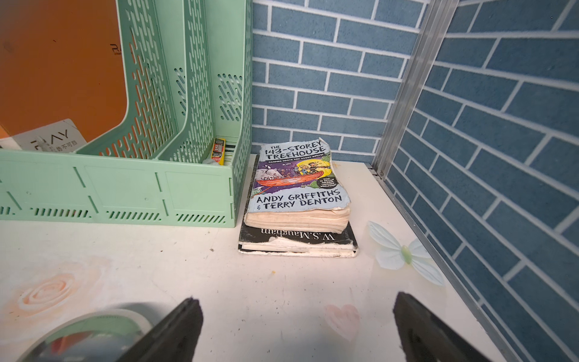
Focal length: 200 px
the black book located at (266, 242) L-R distance from jaws: 3.3 cm left
L/R of the butterfly w.r.t. gripper: right
fingertip approach offset of the black book: 13.1 cm
